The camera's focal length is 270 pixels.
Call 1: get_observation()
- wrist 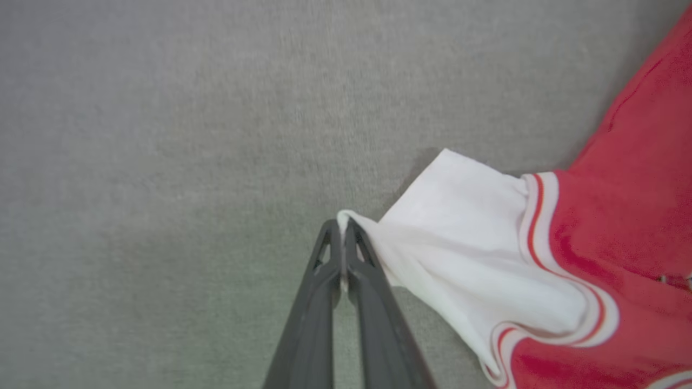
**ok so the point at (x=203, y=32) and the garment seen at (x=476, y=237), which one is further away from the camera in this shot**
the point at (x=203, y=32)

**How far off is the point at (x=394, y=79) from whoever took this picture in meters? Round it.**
roughly 0.16 meters

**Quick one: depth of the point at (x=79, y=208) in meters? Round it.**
roughly 0.15 meters

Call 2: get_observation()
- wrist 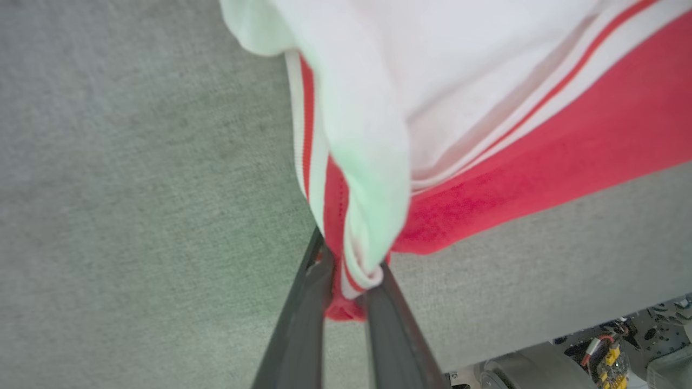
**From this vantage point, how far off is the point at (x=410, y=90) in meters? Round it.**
roughly 0.09 meters

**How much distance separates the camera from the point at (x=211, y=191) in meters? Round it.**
roughly 0.10 meters

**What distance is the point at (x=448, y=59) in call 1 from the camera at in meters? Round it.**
roughly 0.17 meters

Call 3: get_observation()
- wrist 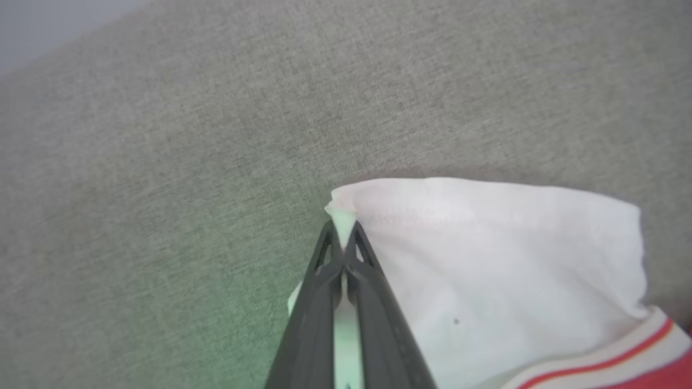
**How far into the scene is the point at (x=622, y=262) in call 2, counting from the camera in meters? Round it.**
roughly 0.13 meters

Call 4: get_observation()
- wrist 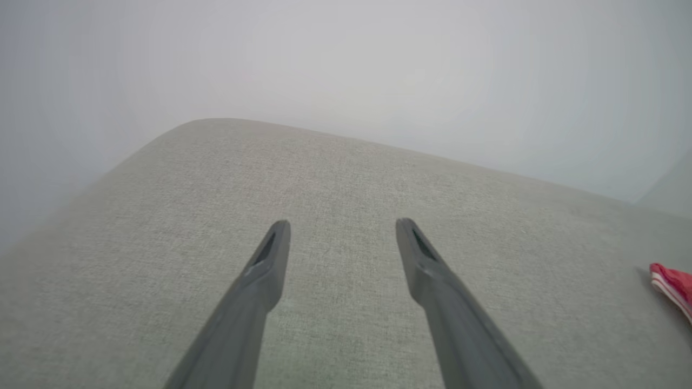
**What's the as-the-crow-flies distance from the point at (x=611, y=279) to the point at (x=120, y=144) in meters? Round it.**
roughly 0.90 meters

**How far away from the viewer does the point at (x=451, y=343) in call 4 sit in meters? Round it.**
roughly 0.06 meters

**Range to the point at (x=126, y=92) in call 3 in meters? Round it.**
roughly 0.11 meters

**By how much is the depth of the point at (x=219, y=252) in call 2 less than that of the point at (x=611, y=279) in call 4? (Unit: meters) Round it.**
0.11 meters

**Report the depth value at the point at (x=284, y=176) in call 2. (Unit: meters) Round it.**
roughly 0.10 meters

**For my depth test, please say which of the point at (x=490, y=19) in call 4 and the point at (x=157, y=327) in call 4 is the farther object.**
the point at (x=490, y=19) in call 4

